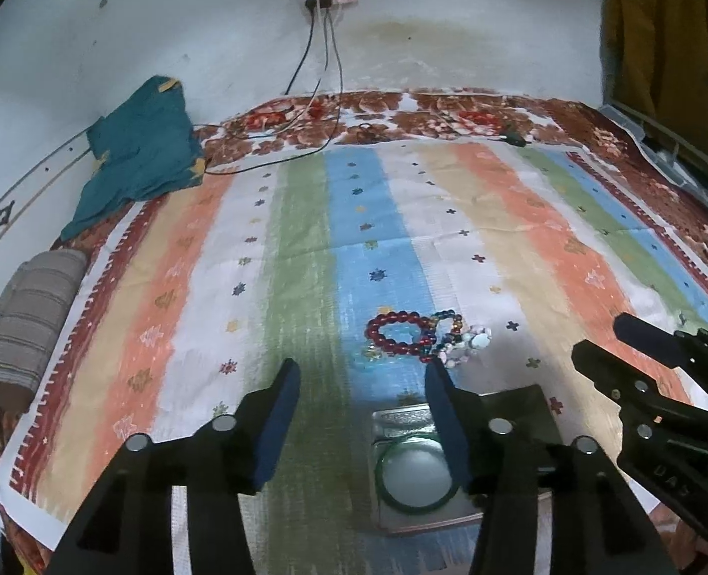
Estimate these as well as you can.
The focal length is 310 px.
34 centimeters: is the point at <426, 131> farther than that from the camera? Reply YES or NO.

YES

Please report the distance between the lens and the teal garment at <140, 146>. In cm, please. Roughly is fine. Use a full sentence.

The teal garment at <140, 146> appears at a camera distance of 66 centimeters.

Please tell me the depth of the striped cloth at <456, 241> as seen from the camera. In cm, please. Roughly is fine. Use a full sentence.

The striped cloth at <456, 241> is at a depth of 43 centimeters.

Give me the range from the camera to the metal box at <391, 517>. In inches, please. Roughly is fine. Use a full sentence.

The estimated depth of the metal box at <391, 517> from the camera is 8 inches.

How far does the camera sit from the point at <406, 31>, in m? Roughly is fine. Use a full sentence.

The distance between the lens and the point at <406, 31> is 0.74 meters.

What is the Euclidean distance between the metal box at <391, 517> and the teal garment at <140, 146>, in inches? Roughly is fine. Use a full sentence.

The metal box at <391, 517> and the teal garment at <140, 146> are 39 inches apart.

